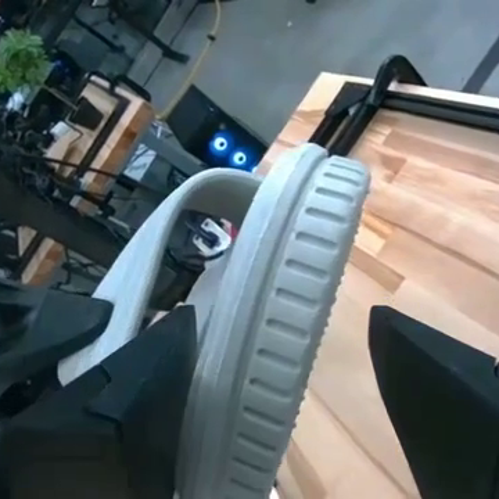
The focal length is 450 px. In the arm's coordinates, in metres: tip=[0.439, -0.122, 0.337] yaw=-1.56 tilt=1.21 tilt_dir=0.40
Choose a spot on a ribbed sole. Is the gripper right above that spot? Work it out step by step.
Ribbed sole: at (282, 333)
Where the gripper would land: (295, 323)
Gap right in the image: about 0.004 m
Gap up in the image: about -0.007 m
Image right, in the arm's axes = (cos(yaw), sin(yaw)) = (cos(-1.56), sin(-1.56)) = (0.011, -1.000)
Image up, in the arm's axes = (-sin(yaw), cos(yaw)) = (1.000, 0.011)
Move = gap right * image right + gap up * image up = 0.004 * (0.011, -1.000) + (-0.007) * (1.000, 0.011) = (-0.007, -0.004) m
Goal = tip + move = (0.439, -0.122) + (-0.007, -0.004) = (0.432, -0.126) m
Distance to move = sqrt((-0.007)^2 + (-0.004)^2) = 0.008 m
Lined up (within 0.02 m)? 0.008 < 0.02, so yes
